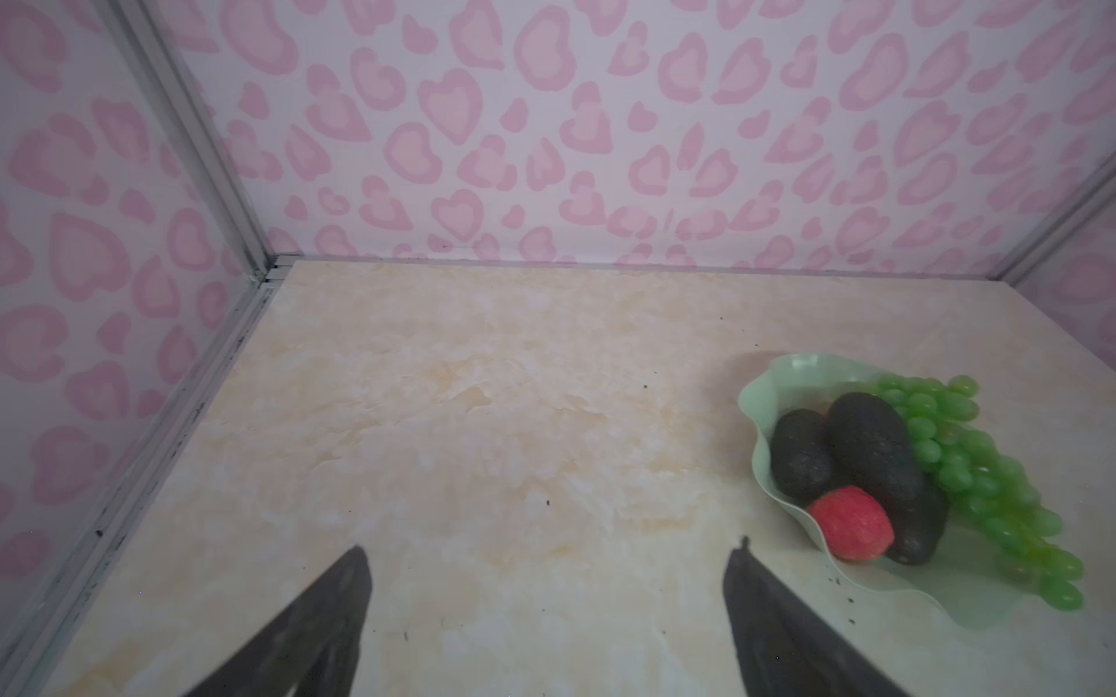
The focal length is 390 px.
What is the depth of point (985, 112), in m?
0.494
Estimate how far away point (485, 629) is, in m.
0.293
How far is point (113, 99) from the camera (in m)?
0.384
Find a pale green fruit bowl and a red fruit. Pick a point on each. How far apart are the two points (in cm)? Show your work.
Pale green fruit bowl: at (959, 579), depth ~ 29.6 cm
Red fruit: at (850, 516), depth ~ 31.1 cm
Gap in the image plane ~ 8.0 cm
Depth gap = 31.1 - 29.6 = 1.5 cm
Total distance = sqrt(gap in the image plane**2 + depth gap**2) = sqrt(8.0**2 + 1.5**2) = 8.1 cm
